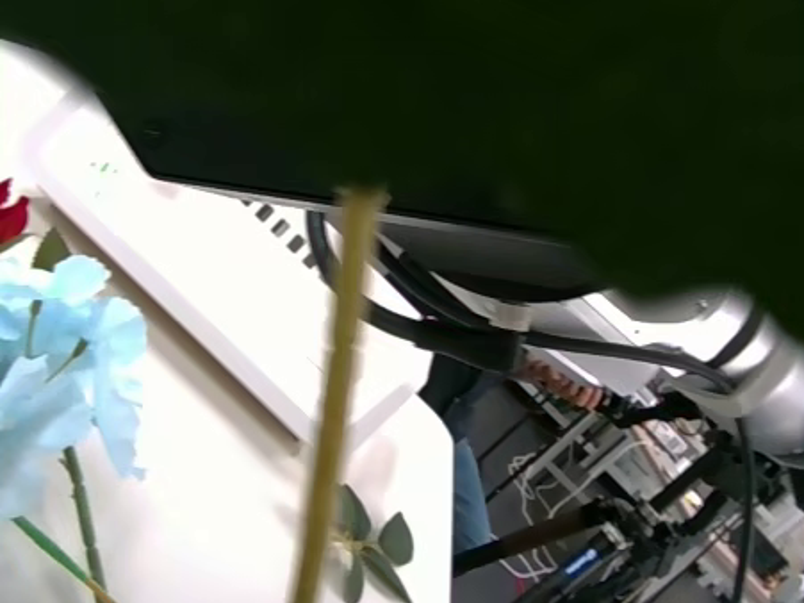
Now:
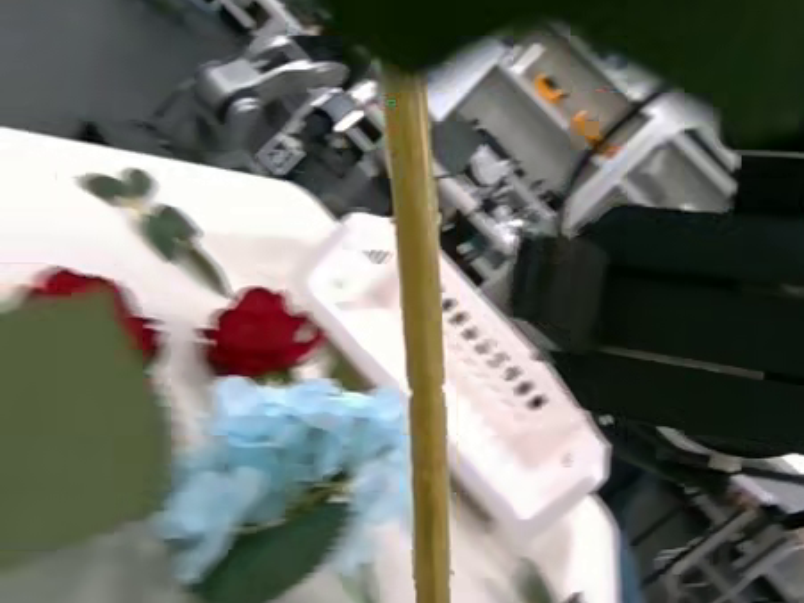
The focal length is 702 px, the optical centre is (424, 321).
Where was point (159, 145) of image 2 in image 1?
out of view
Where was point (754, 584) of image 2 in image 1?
[598, 480]
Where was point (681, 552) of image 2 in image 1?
[532, 457]
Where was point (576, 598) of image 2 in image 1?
[395, 519]
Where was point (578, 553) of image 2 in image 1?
[406, 468]
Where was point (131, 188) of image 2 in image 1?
out of view
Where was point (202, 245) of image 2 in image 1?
out of view
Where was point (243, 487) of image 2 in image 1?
out of view
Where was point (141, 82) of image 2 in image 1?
out of view
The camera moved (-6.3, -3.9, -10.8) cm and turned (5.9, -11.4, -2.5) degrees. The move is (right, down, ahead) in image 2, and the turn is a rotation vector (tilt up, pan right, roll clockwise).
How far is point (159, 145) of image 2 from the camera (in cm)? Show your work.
Same point in image 1: out of view, so can't triangulate
Depth ≈ 240.1 cm
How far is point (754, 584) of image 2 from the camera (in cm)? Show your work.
Same point in image 1: (598, 480)
Lens distortion: small
Without the rotation = (598, 480) rotated by (-5.9, 11.4, 2.5) degrees = (755, 585)
Shift in x = 755 − 754 = 1 px, too small to triangulate
Depth ≈ 393.4 cm
